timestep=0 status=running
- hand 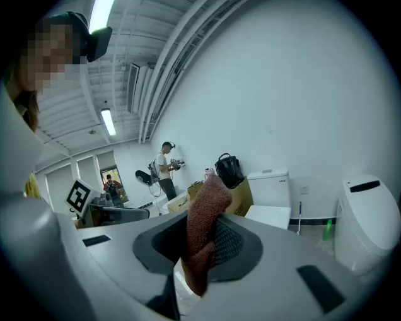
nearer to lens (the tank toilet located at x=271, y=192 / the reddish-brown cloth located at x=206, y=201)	the reddish-brown cloth
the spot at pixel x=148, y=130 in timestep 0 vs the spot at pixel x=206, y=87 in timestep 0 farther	the spot at pixel x=148, y=130 in timestep 0
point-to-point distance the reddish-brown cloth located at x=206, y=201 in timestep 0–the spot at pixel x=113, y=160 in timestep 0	431.8 centimetres
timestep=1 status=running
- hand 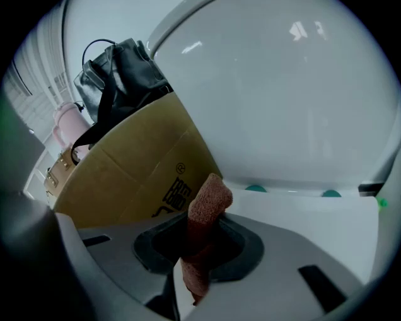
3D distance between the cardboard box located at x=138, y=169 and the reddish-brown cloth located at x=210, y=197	16.9 centimetres
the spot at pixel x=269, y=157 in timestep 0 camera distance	82.0 centimetres
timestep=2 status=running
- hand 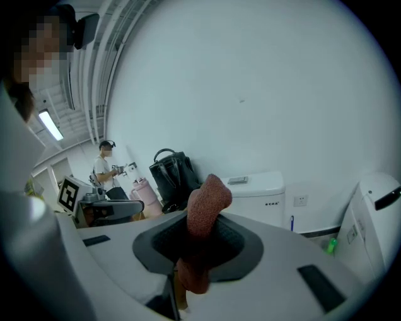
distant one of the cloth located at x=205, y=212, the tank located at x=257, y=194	the tank
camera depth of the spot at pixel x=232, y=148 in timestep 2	50.3 centimetres
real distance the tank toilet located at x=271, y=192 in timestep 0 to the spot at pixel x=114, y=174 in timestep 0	443.5 centimetres
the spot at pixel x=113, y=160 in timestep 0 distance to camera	286.9 centimetres
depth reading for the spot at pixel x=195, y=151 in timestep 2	65.3 centimetres
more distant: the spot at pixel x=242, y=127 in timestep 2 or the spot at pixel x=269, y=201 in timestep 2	the spot at pixel x=242, y=127 in timestep 2
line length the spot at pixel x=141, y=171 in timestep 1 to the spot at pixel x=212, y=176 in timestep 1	16.3 centimetres
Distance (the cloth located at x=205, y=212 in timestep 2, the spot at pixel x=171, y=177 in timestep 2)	48.3 centimetres
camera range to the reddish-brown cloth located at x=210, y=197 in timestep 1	9.0 centimetres
